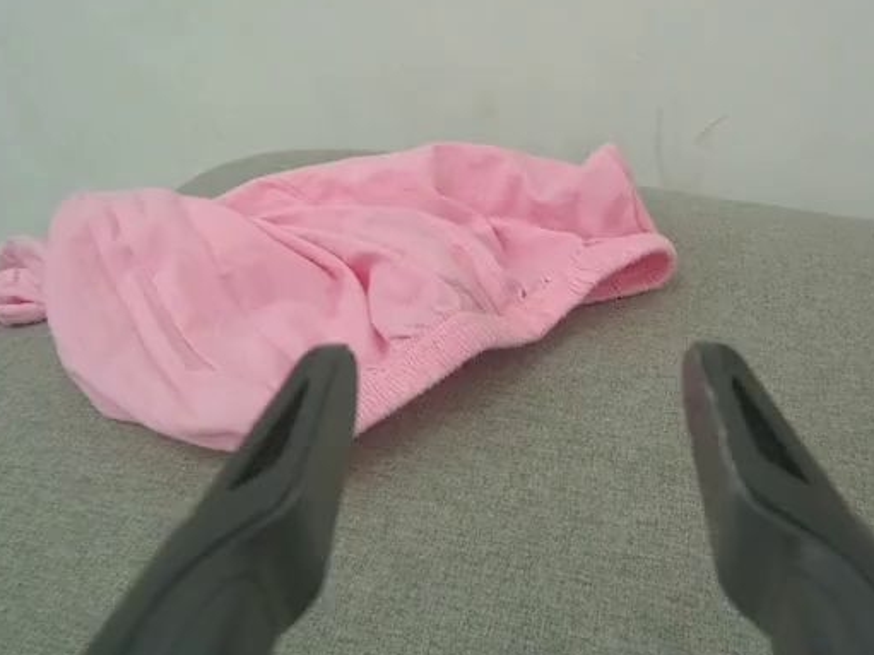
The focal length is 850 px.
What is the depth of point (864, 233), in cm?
47.0
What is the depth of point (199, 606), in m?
0.07
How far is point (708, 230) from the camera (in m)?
0.46
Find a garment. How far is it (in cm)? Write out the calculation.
Pixel: (332, 279)
Endpoints: (53, 336), (675, 248)
Size in pixels = √((675 − 53)² + (336 − 248)²) = 628 px
Real size ≈ 25.5 cm
Distance from the camera = focal length × real size ÷ size in pixels = 850 × 25.5 ÷ 628 = 34.5 cm
